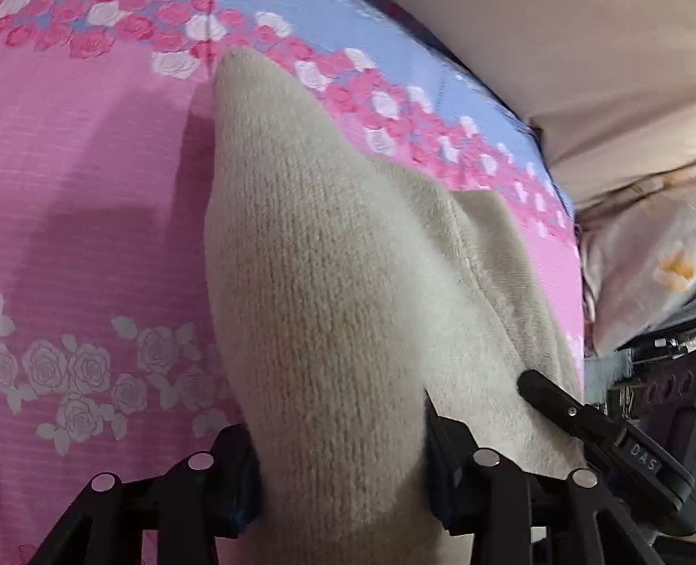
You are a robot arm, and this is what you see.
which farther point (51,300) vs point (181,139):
point (181,139)
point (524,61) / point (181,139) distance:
0.510 metres
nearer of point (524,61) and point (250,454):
point (250,454)
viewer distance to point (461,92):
0.441 metres
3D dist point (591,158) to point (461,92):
0.340 metres
